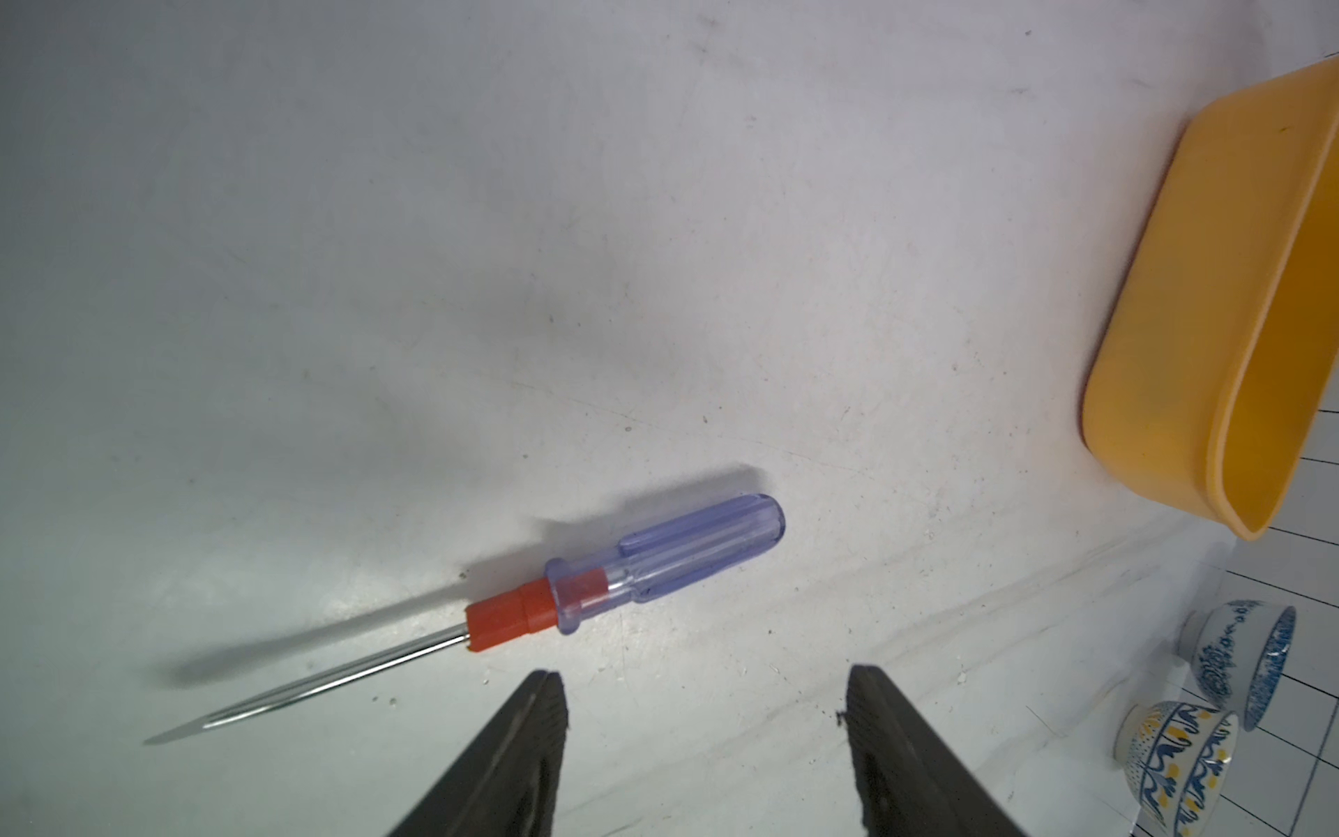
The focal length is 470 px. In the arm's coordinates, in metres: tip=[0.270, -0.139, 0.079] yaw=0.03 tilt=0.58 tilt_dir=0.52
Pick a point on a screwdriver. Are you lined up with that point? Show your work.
Screwdriver: at (501, 616)
Spot straight below the gripper: (597, 565)
Error right in the image ≈ -0.028 m
Error up in the image ≈ -0.007 m
Image right, in the arm's axes = (cos(yaw), sin(yaw)) = (cos(0.03), sin(0.03)) = (1.000, 0.030)
Image up, in the arm's axes = (-sin(yaw), cos(yaw)) = (-0.030, 1.000)
Move = error right * image right + error up * image up = -0.028 * (1.000, 0.030) + (-0.007) * (-0.030, 1.000) = (-0.028, -0.008) m
Target = tip + move = (0.270, -0.139) + (-0.028, -0.008) = (0.242, -0.147) m
Distance to move = sqrt((-0.028)^2 + (-0.008)^2) = 0.029 m
Lined up (within 0.02 m)? 0.029 >= 0.02, so no
